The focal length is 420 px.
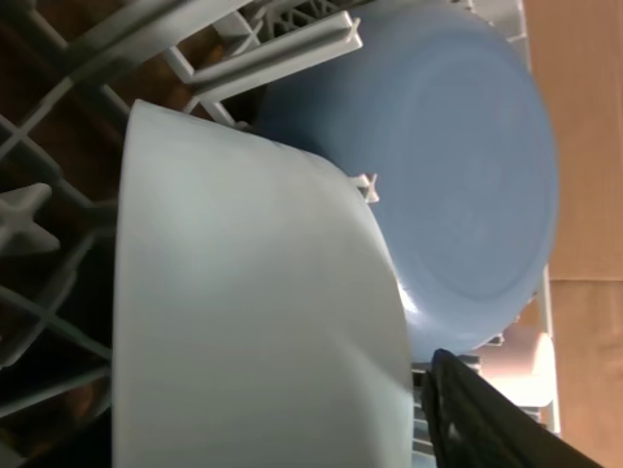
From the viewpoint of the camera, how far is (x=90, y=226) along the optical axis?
144 mm

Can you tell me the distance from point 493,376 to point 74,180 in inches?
12.35

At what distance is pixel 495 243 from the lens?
218 millimetres

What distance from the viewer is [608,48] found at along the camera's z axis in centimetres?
42.5

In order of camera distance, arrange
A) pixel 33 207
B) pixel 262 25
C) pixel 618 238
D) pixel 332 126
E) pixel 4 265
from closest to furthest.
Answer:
1. pixel 33 207
2. pixel 4 265
3. pixel 332 126
4. pixel 262 25
5. pixel 618 238

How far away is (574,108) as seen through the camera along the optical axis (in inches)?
17.59

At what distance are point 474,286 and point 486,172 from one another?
0.191 feet

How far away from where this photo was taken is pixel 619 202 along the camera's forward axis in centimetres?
43.7

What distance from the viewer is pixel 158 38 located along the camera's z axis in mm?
118

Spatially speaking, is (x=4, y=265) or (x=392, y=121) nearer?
(x=4, y=265)

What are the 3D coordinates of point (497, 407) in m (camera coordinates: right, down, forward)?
(0.032, 0.029, 0.071)

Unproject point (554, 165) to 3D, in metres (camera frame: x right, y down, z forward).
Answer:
(0.141, -0.039, 0.243)

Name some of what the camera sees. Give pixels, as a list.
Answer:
- white bowl (260, 299)

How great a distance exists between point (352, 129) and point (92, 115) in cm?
10.0

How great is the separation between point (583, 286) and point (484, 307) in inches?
13.17

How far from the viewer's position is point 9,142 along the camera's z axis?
119 millimetres

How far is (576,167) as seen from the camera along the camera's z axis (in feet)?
1.485

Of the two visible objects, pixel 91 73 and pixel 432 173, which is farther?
pixel 432 173
